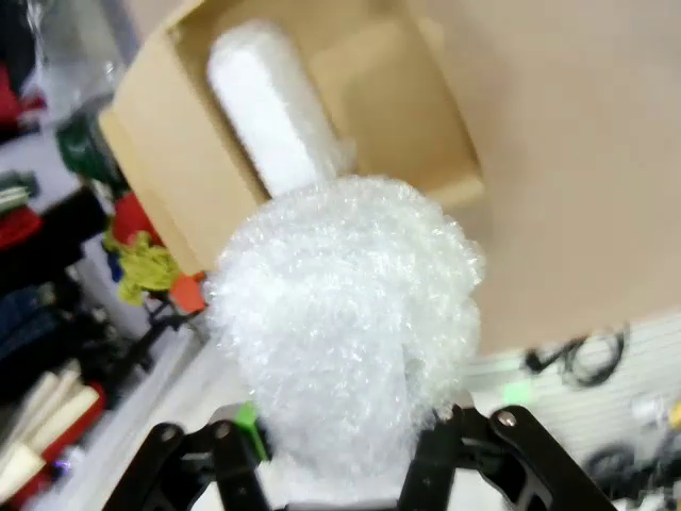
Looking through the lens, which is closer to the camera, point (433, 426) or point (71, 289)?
point (433, 426)

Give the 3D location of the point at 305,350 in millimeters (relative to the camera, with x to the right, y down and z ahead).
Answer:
(-10, 23, 99)

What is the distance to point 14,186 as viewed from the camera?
29.33 inches

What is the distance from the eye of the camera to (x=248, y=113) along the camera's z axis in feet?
0.972

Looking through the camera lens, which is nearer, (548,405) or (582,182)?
(582,182)

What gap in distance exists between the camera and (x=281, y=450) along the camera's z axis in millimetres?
110

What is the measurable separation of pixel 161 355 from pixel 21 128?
1318 mm

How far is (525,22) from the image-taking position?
0.270m

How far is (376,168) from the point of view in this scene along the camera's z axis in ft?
1.225

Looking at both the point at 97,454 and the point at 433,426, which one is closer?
the point at 433,426

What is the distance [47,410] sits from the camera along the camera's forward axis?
87.7cm

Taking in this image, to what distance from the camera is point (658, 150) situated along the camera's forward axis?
28.5 cm

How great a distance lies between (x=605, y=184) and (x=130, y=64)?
164.5 centimetres

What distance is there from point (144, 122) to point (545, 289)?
1.550ft

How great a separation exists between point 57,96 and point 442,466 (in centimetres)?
215.4

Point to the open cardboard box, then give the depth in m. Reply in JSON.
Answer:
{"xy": [203, 170], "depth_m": 0.337}

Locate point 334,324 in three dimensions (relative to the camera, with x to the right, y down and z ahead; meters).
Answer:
(-0.002, 0.016, 0.096)

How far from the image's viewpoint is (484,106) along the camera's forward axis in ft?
1.051
